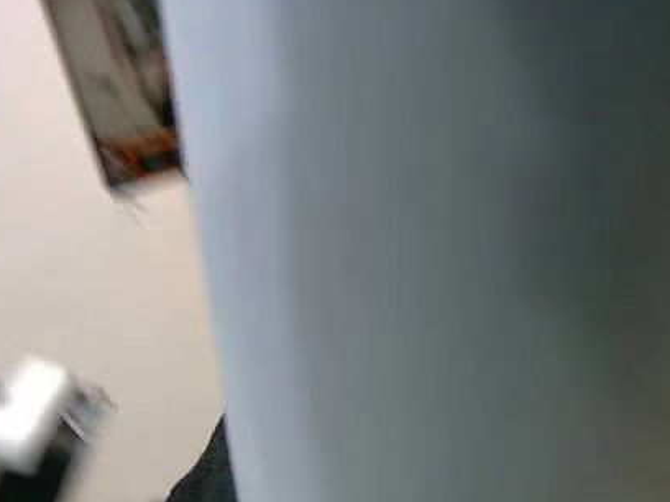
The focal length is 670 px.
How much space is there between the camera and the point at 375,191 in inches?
1.96

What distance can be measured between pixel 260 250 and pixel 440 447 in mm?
22

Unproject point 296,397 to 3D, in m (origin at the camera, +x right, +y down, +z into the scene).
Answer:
(-0.003, 0.013, 0.058)

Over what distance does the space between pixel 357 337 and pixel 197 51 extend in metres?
0.026

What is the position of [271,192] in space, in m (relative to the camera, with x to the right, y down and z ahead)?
(-0.005, -0.005, 0.054)

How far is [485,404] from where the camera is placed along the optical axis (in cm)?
5.2

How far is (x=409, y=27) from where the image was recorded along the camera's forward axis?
4.7 cm

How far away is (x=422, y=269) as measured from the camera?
0.050 metres

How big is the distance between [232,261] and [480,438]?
0.026 m

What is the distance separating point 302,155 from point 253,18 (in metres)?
0.010

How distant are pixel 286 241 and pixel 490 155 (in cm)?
1.7

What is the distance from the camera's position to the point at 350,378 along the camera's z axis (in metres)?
0.055

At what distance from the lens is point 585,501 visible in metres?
0.053

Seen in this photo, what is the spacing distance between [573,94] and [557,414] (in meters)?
0.024

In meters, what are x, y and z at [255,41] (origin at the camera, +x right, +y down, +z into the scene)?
(-0.006, -0.015, 0.052)

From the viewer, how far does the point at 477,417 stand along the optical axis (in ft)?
0.171

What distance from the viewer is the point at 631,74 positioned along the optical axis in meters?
0.046

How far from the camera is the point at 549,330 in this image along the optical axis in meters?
0.049
